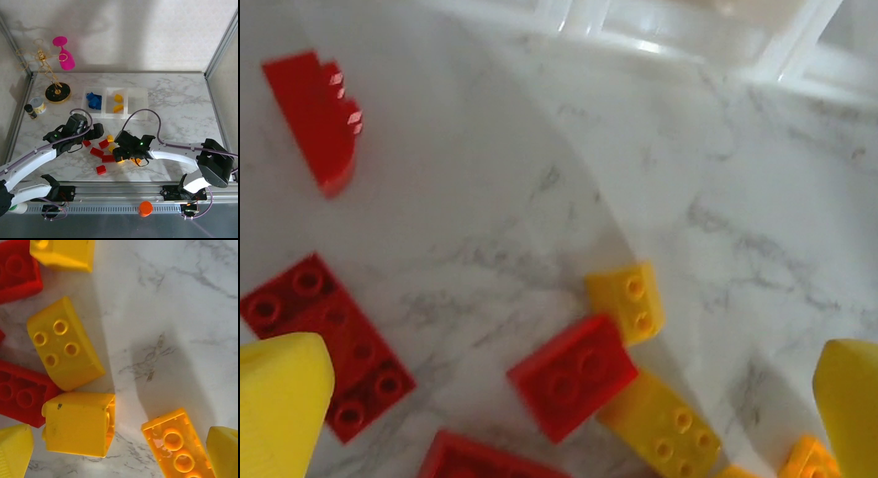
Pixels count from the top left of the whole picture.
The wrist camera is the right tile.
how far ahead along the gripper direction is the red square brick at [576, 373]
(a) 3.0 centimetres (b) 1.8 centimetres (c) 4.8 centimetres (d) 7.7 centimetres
d

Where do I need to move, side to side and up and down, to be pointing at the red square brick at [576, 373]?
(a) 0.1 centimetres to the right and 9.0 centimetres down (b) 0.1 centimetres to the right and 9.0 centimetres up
a

